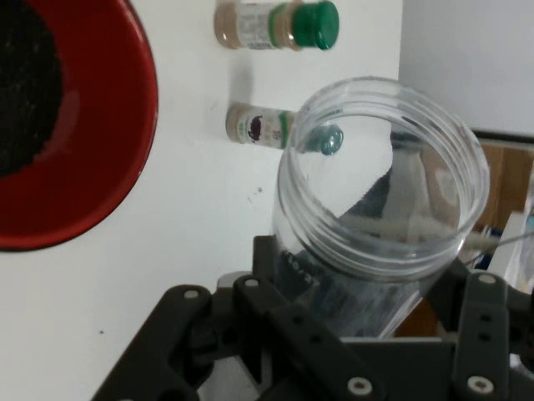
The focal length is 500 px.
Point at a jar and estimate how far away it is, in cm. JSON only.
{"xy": [294, 25], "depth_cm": 39.0}
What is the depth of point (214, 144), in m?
0.459
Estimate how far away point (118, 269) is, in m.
0.391
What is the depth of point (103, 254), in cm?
37.6
